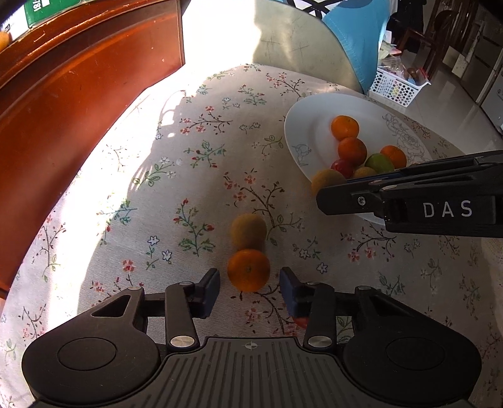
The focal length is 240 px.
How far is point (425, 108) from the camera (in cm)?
104.4
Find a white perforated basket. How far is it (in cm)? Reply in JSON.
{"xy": [388, 85], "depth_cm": 91.6}
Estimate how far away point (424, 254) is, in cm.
18.6
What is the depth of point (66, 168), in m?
0.199
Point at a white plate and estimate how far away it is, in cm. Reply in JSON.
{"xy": [311, 142], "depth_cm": 23.4}
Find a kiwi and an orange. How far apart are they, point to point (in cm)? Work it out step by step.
Kiwi: pixel (248, 228), depth ≈ 16.7 cm
Orange: pixel (248, 268), depth ≈ 15.1 cm
Offset across the image ≈ 2.5 cm
Depth offset = 16.7 - 15.1 = 1.6 cm
Distance = √(offset across the image² + depth offset²) = √(2.5² + 1.6²) = 3.0 cm
